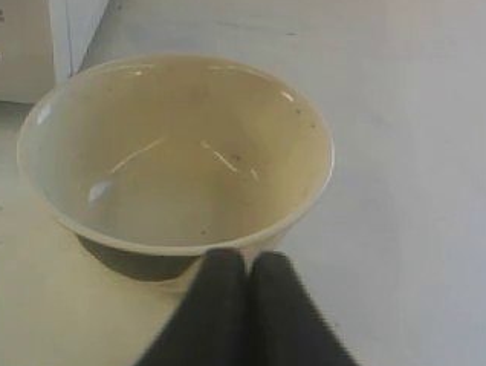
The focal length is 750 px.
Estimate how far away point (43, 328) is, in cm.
30.0
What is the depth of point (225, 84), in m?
0.37
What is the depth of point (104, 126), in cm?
35.8
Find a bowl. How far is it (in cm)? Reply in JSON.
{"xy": [176, 155], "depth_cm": 37.9}
